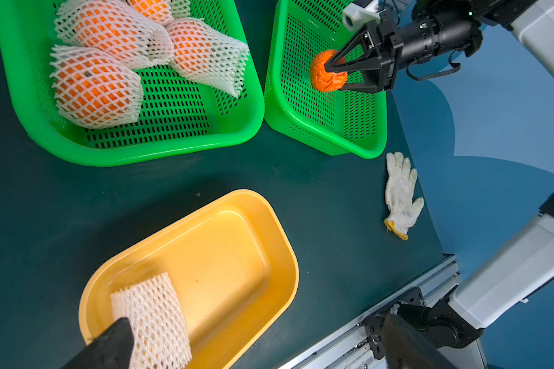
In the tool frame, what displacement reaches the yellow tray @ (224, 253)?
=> left: 5.0 centimeters, then down: 17.5 centimeters, then forward: 21.7 centimeters
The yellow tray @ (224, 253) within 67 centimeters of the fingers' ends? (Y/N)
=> Y
